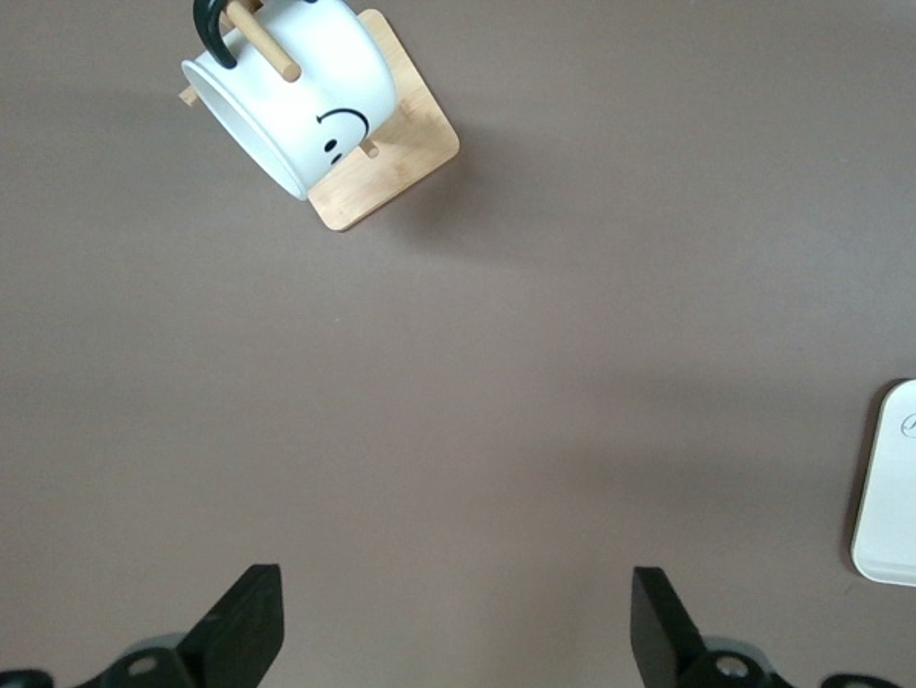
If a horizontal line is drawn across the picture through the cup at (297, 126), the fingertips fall below it.
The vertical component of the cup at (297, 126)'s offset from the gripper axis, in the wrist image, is 183 mm up.
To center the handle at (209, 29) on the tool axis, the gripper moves 131 mm to the left and 220 mm up.
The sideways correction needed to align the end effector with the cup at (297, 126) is 98 mm to the left.
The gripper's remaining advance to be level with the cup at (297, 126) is 176 mm.
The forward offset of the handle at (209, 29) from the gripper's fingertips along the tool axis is 146 mm.
